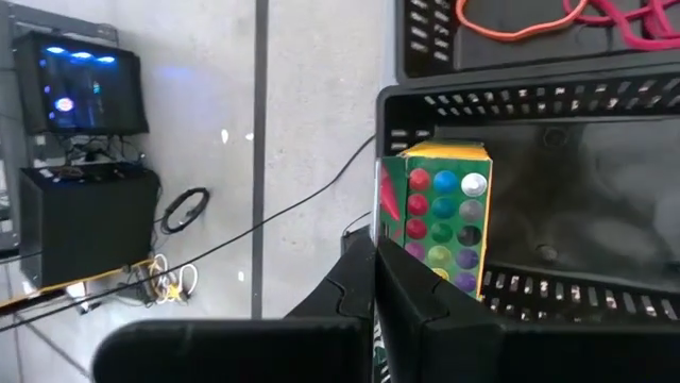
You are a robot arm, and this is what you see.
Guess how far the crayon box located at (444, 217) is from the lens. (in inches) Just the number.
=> 4.8
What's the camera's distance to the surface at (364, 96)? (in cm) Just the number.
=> 130.3
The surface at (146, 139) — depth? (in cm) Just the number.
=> 209.5
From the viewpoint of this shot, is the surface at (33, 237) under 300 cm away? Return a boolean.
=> True
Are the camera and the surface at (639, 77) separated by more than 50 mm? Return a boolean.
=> True
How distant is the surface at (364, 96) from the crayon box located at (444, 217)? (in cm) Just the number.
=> 124.1
